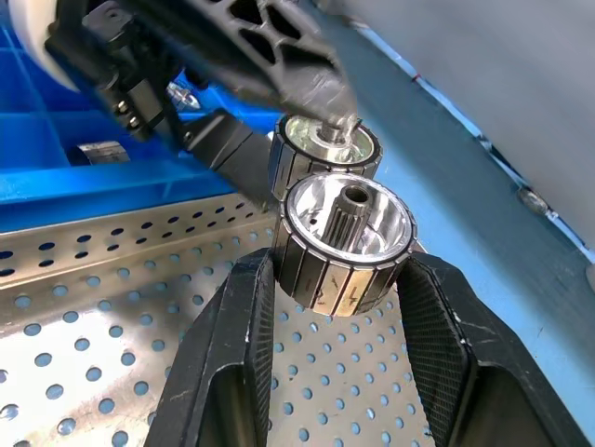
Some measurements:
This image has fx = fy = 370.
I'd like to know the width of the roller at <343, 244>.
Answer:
3.2 cm
